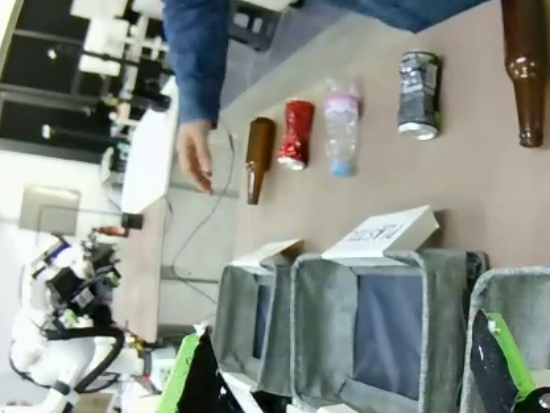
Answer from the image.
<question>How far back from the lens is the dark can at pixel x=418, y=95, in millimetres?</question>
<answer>592 mm</answer>
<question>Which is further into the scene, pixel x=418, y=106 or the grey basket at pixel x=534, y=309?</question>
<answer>pixel x=418, y=106</answer>
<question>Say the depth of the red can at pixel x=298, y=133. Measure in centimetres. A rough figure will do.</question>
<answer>88 cm</answer>
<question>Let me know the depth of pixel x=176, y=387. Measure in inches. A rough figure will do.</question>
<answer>5 in</answer>
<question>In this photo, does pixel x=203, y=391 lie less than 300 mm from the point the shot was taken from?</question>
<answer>yes</answer>
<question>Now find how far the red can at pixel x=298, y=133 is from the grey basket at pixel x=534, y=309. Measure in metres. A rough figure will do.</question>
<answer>0.56 m</answer>
